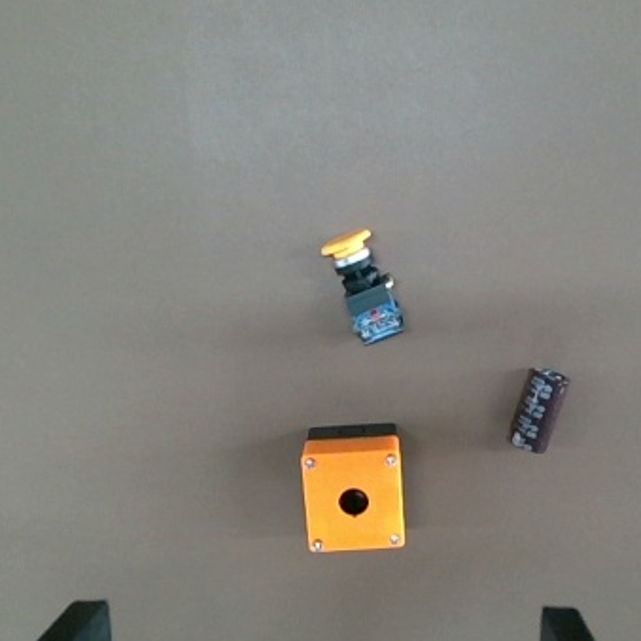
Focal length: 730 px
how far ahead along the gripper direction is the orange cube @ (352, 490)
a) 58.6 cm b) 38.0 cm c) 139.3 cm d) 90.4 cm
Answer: b)
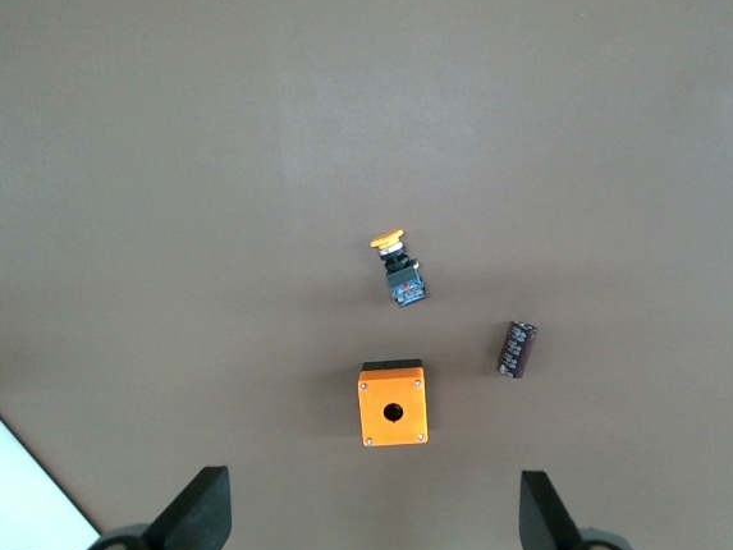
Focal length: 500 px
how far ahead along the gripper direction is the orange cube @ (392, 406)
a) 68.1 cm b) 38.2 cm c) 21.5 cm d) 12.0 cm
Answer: b)
